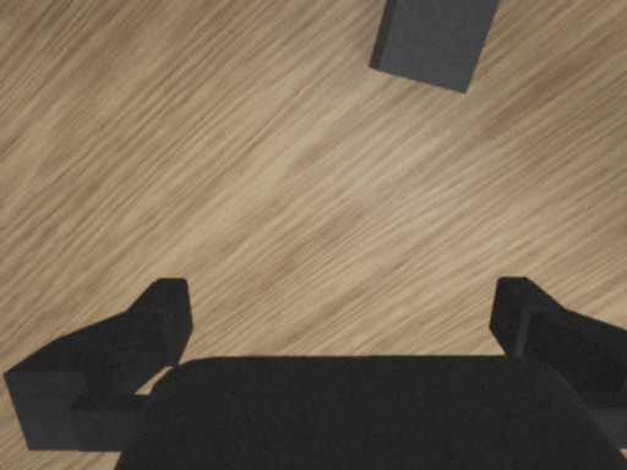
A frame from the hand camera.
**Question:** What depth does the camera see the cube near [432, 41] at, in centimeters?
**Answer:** 27.7

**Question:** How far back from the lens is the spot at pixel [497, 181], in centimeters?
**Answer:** 37.5

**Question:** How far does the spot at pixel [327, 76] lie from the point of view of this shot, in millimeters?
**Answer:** 343

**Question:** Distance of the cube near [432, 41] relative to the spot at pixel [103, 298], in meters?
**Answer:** 0.365

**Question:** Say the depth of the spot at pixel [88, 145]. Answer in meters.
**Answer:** 0.366

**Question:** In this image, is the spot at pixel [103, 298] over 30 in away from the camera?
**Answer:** No.

